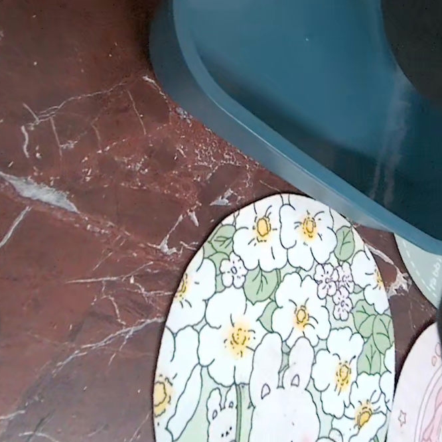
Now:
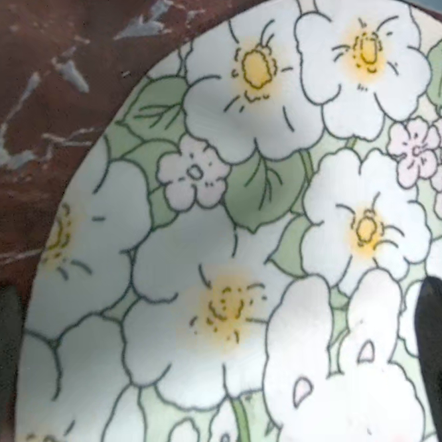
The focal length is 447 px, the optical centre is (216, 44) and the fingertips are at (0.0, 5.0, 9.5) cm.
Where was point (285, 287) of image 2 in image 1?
[263, 335]
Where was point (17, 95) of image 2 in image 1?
[174, 223]
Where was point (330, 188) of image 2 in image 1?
[287, 291]
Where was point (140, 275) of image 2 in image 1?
[208, 313]
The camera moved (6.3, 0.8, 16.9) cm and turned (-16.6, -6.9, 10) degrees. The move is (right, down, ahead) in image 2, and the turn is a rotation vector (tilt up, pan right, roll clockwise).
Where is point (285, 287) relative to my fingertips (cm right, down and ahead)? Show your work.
Match in image 1: (263, 335)
Lens distortion: small, but non-square pixels can throw off triangulation
Estimated depth ≈ 12.3 cm
Right of the camera ≈ 1.9 cm
Down from the camera ≈ 6.3 cm
From the fingertips = (right, down, depth) − fingertips = (1.9, 6.3, 12.3) − (0.0, 5.0, 9.5) = (1.9, 1.3, 2.8) cm
Would the fingertips close on that exact spot? no
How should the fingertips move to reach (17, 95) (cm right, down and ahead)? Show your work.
Match in image 1: (174, 223)
Lens distortion: small
Corrected for the turn = (174, 223) rotated by (16.6, 6.9, -10) degrees = (248, 85)
Shift in x = 248 − 17 = 231 px
Pixels from centre = 248 − 216 = 32 px
Depth = (focal length × move right − pixels from centre × move ahead) ÷ shift = (447 × 6.3 − 32 × 16.9) ÷ 231 = (2816.1 − 540.8) ÷ 231 = 2275.3 ÷ 231 = 9.8 cm
Right of the camera = (x − centre x) × depth ÷ focal length = (17 − 216) × 9.8 ÷ 447 = -4.4 cm
Down from the camera = (y − centre y) × depth ÷ focal length = (95 − 44) × 9.8 ÷ 447 = 1.1 cm
From the fingertips = (right, down, depth) − fingertips = (-4.4, 1.1, 9.8) − (0.0, 5.0, 9.5) = (-4.4, -3.9, 0.3) cm
Would the fingertips close on that exact spot? no
